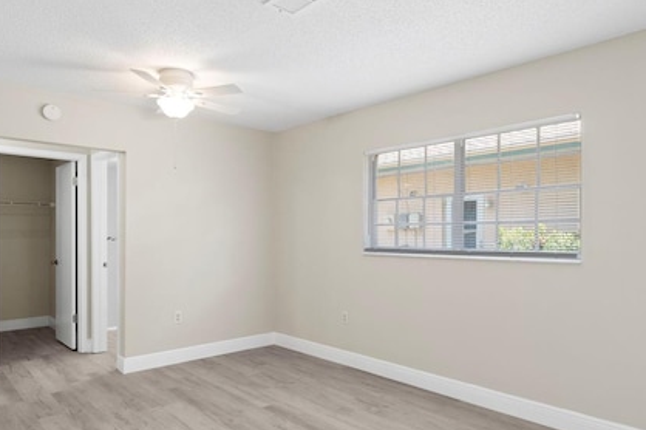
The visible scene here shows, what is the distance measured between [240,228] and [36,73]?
253 centimetres

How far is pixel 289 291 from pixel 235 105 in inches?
87.6

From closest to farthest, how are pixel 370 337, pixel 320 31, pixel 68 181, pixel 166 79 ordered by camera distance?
pixel 320 31 < pixel 166 79 < pixel 370 337 < pixel 68 181

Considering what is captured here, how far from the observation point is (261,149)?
5719 millimetres

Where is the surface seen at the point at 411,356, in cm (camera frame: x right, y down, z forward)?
(79, 127, 419)

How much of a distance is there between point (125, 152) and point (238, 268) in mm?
1767

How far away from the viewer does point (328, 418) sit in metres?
3.43

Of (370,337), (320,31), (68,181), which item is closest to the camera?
(320,31)

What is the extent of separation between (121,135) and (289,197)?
6.34 ft

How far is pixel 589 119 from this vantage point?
315 centimetres

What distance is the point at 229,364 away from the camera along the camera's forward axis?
4.83 m

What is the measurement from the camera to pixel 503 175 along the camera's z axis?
12.0 feet

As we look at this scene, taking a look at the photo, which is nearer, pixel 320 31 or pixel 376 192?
pixel 320 31

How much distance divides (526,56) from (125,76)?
2985 millimetres

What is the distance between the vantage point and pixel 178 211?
4.97 m

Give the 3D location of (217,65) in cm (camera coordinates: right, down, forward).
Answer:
(-77, -109, 348)

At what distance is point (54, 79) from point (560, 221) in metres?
4.02

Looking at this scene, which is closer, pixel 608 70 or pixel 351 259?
pixel 608 70

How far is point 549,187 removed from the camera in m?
3.37

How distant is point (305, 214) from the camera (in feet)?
17.6

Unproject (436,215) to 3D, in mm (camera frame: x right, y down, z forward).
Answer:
(996, 10, 4134)

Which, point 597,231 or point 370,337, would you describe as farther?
point 370,337

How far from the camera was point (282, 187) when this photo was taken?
5.68 m
